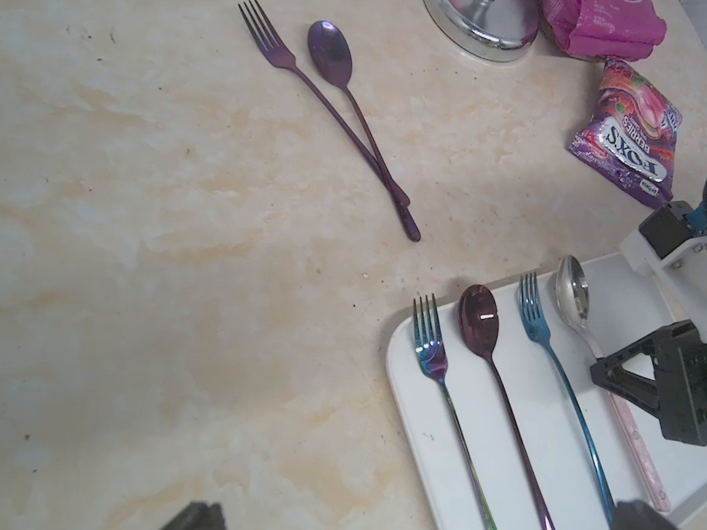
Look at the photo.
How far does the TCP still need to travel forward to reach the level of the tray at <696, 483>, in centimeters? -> About 17.6 centimeters.
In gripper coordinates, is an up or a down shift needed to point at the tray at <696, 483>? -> Down.
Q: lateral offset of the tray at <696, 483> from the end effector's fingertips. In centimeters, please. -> 25.6 centimeters to the right.
